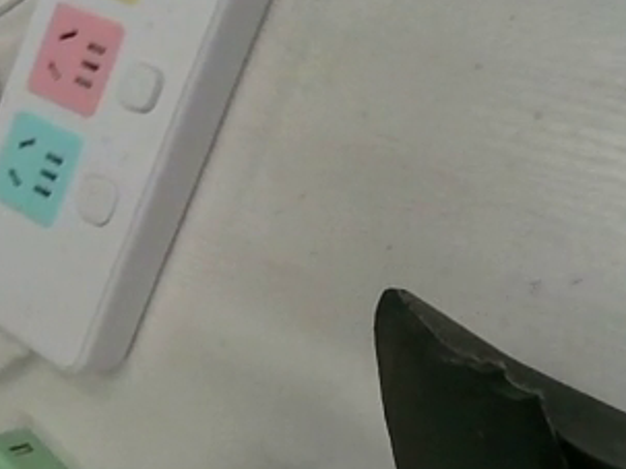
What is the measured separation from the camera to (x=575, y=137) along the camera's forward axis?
0.806ft

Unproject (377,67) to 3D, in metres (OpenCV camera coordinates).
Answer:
(0.020, -0.055, 0.269)

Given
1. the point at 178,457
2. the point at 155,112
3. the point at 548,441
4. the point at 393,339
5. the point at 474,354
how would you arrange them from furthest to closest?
the point at 178,457, the point at 155,112, the point at 393,339, the point at 474,354, the point at 548,441

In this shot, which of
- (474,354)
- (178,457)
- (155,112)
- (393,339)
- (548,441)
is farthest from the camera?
(178,457)

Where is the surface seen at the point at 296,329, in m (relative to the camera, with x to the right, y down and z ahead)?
(-0.006, 0.032, 0.276)

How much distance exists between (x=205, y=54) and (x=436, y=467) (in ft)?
0.593

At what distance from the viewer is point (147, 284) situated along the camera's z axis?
289mm

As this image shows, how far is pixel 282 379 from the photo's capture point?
0.277 meters

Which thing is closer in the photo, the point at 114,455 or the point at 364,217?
the point at 364,217

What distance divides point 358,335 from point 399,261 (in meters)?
0.028

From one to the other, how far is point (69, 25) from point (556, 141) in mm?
168

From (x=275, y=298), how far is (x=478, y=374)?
178 millimetres

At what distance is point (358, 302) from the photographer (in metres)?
0.268

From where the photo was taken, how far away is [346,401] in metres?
0.268

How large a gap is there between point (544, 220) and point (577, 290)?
0.022 metres

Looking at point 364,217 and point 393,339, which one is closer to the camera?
point 393,339

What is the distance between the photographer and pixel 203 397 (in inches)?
11.31

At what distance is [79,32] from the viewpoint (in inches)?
10.95

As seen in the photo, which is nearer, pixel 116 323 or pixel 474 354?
pixel 474 354

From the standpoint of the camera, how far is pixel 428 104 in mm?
262

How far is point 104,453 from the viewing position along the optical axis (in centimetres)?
30.2

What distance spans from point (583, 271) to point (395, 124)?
7.2cm

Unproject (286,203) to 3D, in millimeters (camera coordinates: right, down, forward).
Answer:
(-10, -11, 279)
